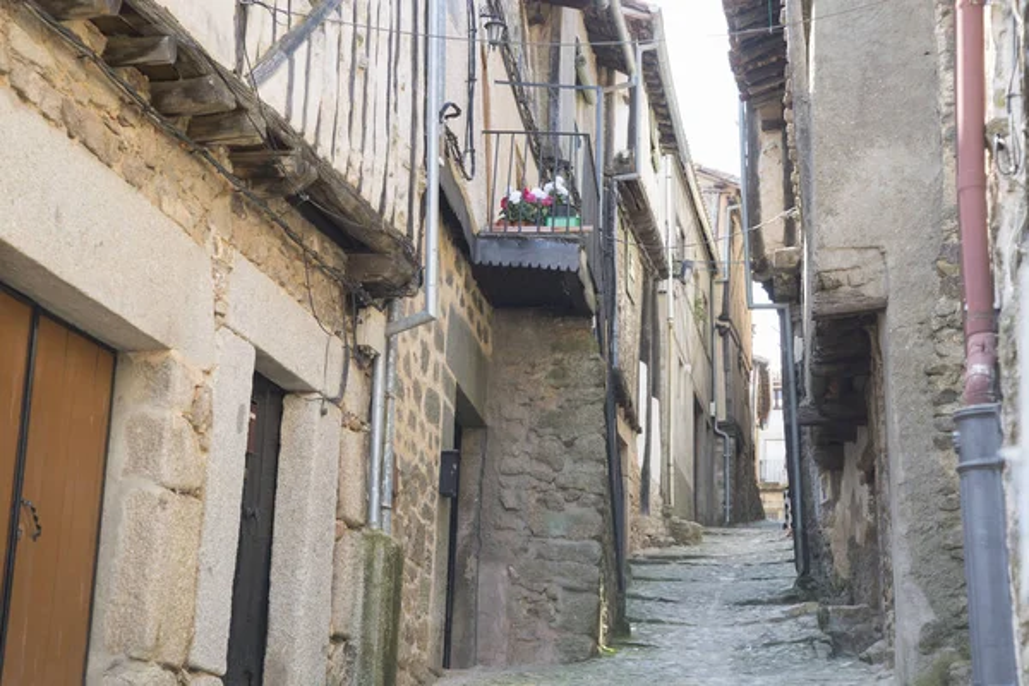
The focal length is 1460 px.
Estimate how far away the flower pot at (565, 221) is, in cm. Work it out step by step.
Edges: (545, 222), (580, 221)
True size ≈ 22.0 cm
Size in the image = sqrt((580 - 545)^2 + (222 - 221)^2) = 35 px
Depth = focal length * true size / size in the image = 1460 * 22.0 / 35 = 917.7 cm
